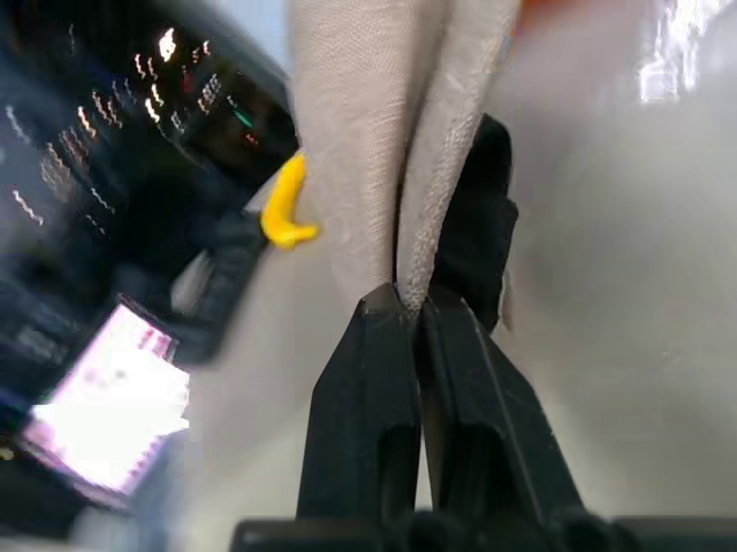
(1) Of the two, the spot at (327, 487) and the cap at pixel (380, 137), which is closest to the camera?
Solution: spot at (327, 487)
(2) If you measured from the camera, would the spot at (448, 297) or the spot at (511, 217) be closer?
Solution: spot at (448, 297)
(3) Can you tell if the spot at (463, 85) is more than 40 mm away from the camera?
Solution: Yes.
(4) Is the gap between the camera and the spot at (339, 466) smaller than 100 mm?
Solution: Yes.
